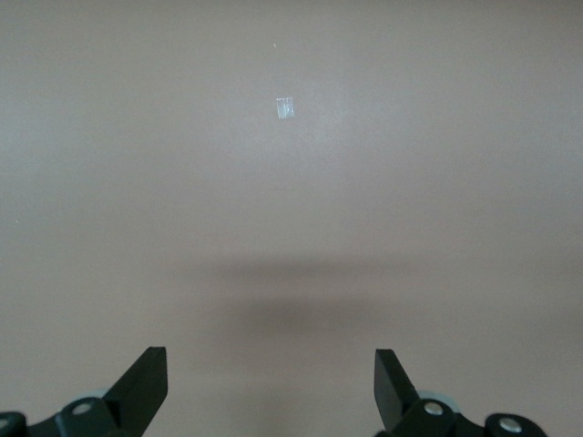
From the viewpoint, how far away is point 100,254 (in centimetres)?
57.3

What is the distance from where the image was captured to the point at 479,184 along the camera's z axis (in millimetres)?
537

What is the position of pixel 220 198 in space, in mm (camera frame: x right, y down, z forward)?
(-115, -37, 555)

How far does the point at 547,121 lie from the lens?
522mm

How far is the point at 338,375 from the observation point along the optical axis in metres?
0.584

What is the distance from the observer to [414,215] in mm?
547

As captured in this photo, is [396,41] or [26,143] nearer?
[396,41]

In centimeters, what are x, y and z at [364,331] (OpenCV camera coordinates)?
(11.5, 17.8, 57.3)

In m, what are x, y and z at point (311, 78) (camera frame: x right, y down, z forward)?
(0.026, -0.215, 0.527)

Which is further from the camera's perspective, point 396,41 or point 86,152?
point 86,152

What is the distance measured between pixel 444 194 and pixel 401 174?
73 millimetres

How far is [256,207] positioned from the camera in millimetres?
554

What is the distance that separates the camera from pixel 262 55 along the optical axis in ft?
1.723

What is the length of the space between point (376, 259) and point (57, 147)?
535 millimetres

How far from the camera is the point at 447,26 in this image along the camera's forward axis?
1.676 feet

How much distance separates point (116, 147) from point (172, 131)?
0.309 ft

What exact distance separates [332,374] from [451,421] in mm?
524

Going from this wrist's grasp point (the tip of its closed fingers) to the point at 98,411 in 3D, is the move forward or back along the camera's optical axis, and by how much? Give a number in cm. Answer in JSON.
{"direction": "back", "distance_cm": 6.1}

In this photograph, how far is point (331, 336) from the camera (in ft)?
1.889

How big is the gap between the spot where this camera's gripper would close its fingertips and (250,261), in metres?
0.406

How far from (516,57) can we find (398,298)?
0.399m

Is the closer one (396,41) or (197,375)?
(396,41)

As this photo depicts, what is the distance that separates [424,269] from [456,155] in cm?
18.4

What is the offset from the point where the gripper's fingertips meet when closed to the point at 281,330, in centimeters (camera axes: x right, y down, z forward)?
(-1.0, 11.5, 41.3)

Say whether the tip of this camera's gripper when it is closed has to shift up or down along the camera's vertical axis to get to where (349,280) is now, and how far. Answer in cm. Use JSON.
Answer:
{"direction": "down", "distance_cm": 3.1}
